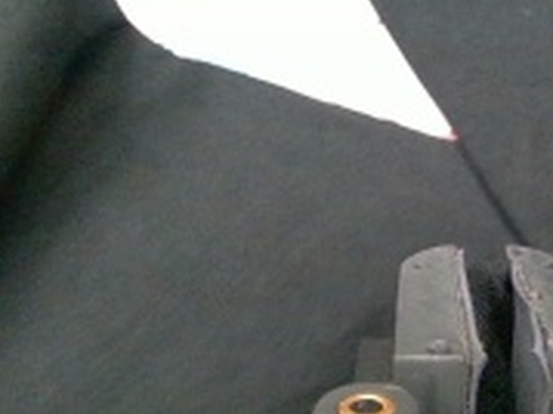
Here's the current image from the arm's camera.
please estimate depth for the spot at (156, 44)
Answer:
17.0 centimetres
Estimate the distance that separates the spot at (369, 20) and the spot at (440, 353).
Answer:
11.1 centimetres
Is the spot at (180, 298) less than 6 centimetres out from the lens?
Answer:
no
